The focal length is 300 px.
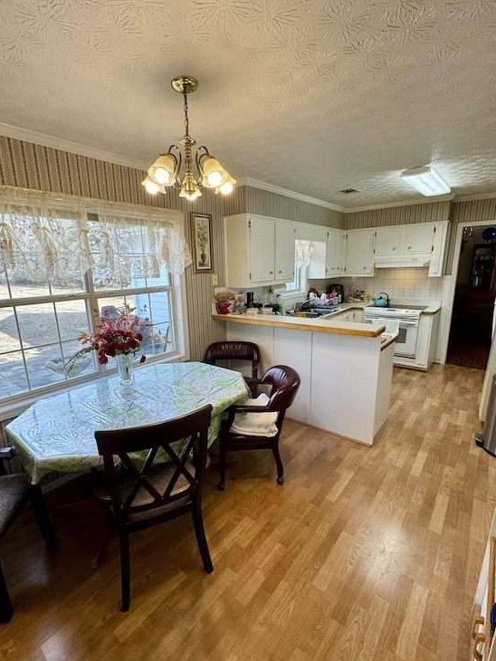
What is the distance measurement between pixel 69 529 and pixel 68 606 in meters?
0.52

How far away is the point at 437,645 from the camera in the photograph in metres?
1.24

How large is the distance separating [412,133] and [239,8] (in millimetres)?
1652

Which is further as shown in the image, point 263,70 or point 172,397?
point 172,397

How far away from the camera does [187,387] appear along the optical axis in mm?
2109

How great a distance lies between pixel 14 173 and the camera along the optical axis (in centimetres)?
188

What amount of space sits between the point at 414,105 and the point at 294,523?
261 centimetres

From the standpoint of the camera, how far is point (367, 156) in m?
2.64

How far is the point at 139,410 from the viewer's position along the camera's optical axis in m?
1.77

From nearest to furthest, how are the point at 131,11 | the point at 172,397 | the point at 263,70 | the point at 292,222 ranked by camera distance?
the point at 131,11 < the point at 263,70 < the point at 172,397 < the point at 292,222

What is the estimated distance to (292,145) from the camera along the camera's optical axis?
2336mm

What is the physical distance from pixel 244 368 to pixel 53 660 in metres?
2.61

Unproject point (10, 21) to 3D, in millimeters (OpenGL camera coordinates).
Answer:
(-856, 1107, -1058)

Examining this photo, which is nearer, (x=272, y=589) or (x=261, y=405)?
(x=272, y=589)

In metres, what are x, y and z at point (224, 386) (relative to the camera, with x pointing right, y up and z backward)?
(-0.18, -0.41, -2.10)

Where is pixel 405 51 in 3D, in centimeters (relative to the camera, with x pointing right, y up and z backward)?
(67, 118, -132)

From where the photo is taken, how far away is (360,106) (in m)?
1.79

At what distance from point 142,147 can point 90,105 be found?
2.06 feet

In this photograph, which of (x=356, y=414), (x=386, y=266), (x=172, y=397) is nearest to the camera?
(x=172, y=397)

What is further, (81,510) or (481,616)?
(81,510)

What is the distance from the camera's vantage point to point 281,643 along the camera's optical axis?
1.23 metres

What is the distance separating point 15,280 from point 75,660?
2.09m

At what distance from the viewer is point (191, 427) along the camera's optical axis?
1.32 metres
